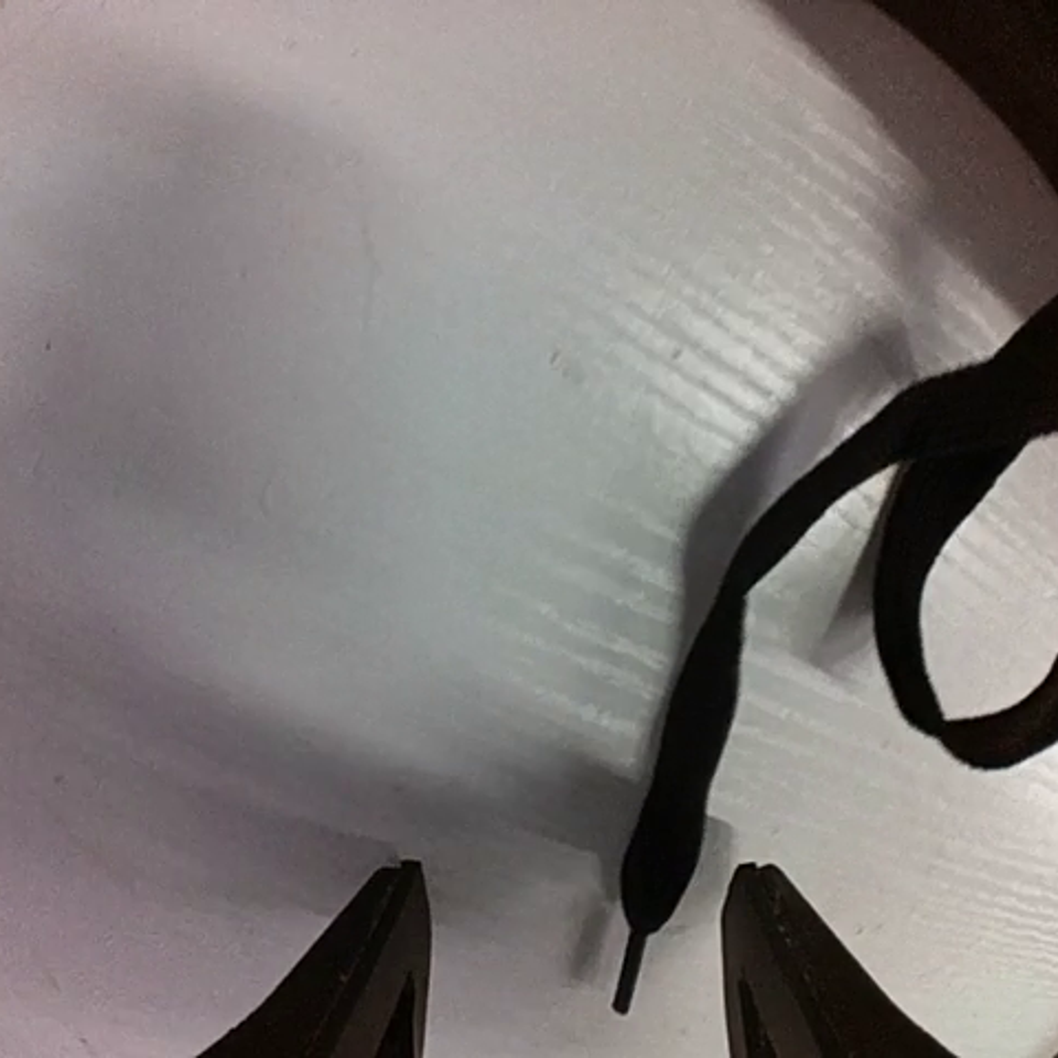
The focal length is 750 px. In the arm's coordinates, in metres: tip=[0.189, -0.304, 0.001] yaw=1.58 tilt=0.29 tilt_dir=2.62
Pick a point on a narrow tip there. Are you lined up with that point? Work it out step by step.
Narrow tip there: at (633, 959)
Where the gripper would land: (585, 879)
Gap right in the image: about 0.007 m
Gap up in the image: about -0.017 m
Image right, in the arm's axes = (cos(yaw), sin(yaw)) = (cos(1.58), sin(1.58)) = (-0.009, 1.000)
Image up, in the arm's axes = (-sin(yaw), cos(yaw)) = (-1.000, -0.009)
Move = gap right * image right + gap up * image up = 0.007 * (-0.009, 1.000) + (-0.017) * (-1.000, -0.009) = (0.017, 0.007) m
New position = tip + move = (0.189, -0.304) + (0.017, 0.007) = (0.206, -0.297) m
Length of the move = sqrt(0.017^2 + 0.007^2) = 0.018 m
Lined up (within 0.02 m)? 0.018 < 0.02, so yes
